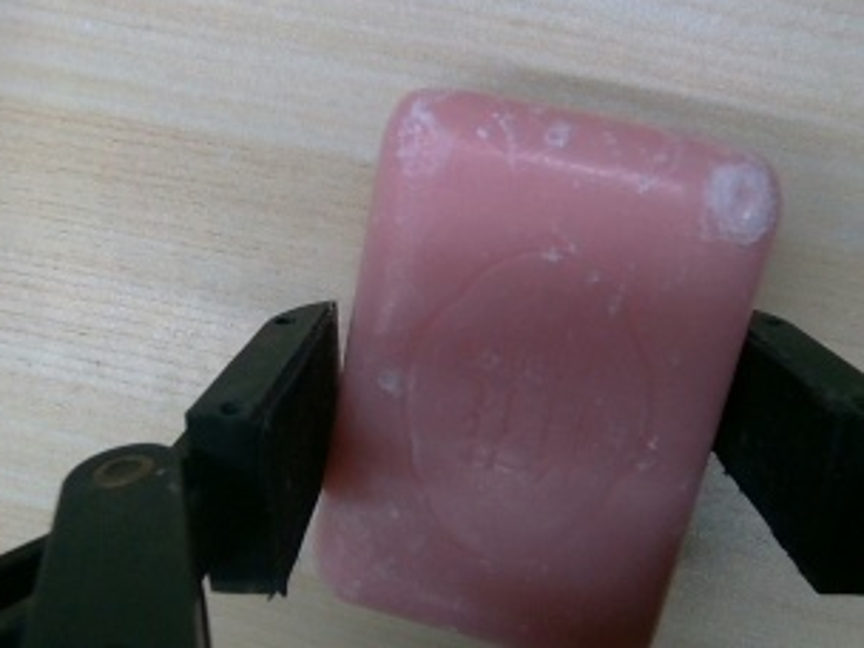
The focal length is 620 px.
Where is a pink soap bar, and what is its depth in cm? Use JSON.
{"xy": [567, 245], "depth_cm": 6.8}
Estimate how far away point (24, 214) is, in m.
0.117
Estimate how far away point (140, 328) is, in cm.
11.8
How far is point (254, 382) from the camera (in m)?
0.070
